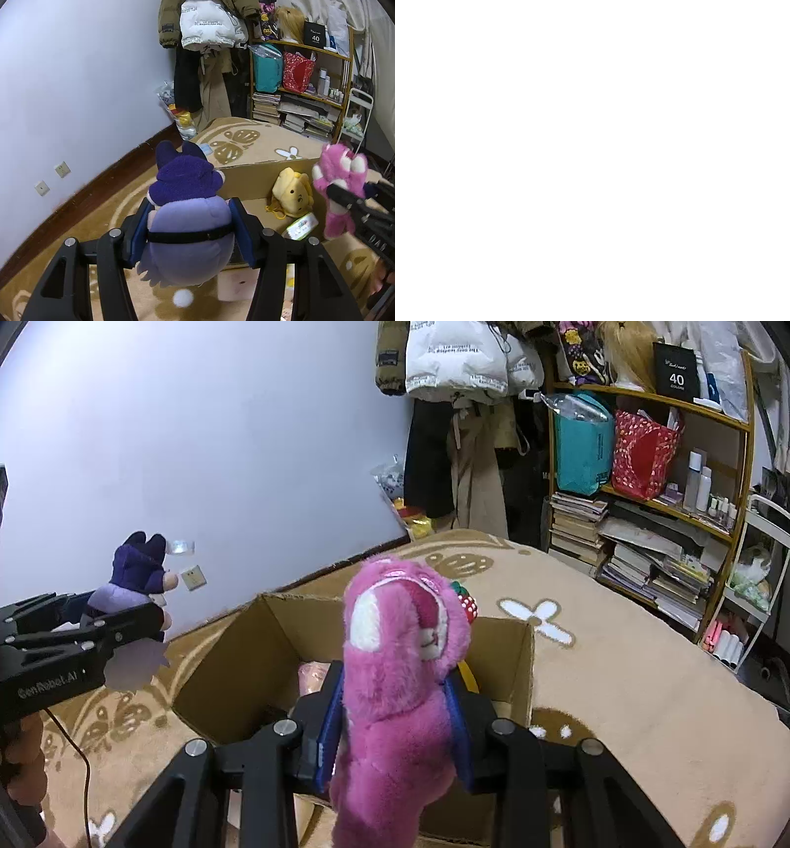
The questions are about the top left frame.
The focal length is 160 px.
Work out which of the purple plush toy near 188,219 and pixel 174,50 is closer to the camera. The purple plush toy near 188,219
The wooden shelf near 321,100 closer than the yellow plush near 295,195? No
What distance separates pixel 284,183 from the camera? Around 0.241 m
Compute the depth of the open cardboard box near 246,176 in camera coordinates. Around 0.266 m
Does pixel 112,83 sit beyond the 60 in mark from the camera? No
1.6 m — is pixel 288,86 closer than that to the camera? Yes
